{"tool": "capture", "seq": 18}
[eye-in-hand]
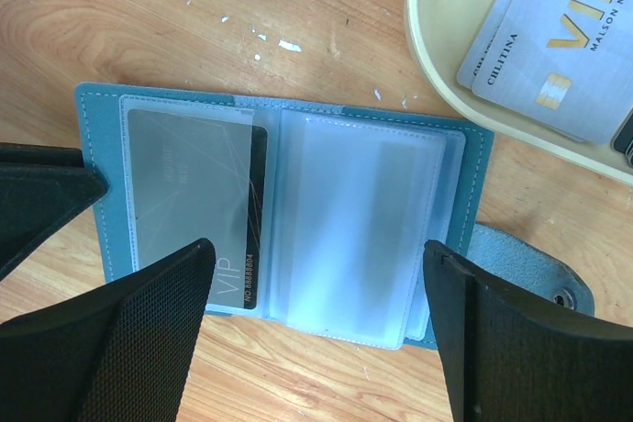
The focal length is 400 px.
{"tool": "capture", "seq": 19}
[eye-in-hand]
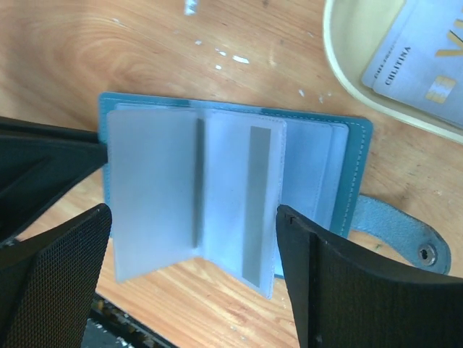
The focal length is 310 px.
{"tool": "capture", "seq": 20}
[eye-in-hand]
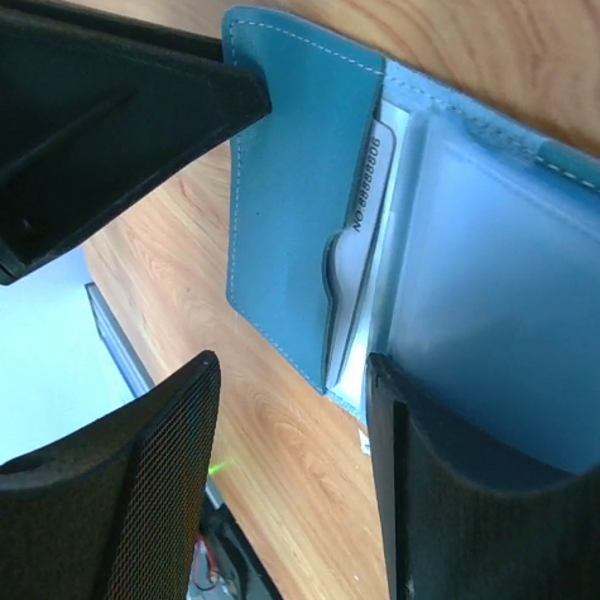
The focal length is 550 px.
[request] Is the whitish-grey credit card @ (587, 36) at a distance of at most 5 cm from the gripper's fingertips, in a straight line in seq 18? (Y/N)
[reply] N.
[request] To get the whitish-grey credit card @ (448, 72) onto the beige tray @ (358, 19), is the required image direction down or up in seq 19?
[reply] Up.
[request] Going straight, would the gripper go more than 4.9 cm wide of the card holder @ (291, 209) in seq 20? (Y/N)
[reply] N.
